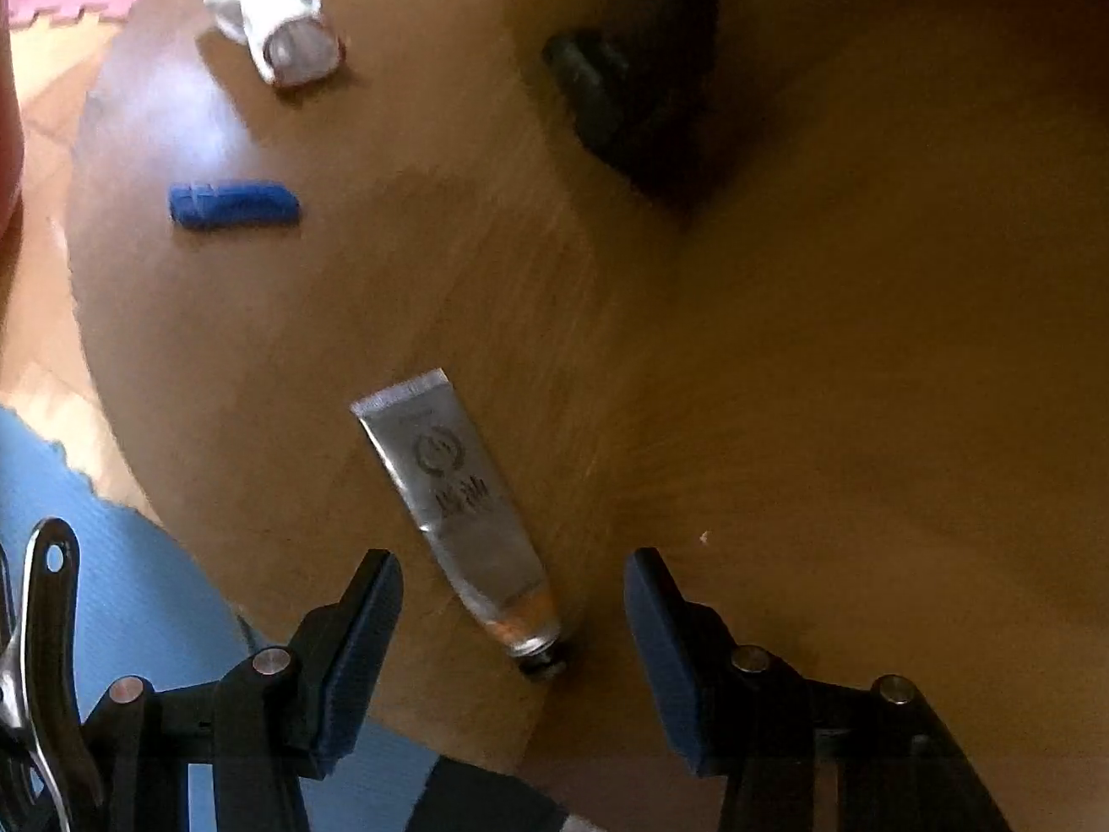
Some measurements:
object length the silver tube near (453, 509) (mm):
117
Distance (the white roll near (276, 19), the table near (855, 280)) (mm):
246
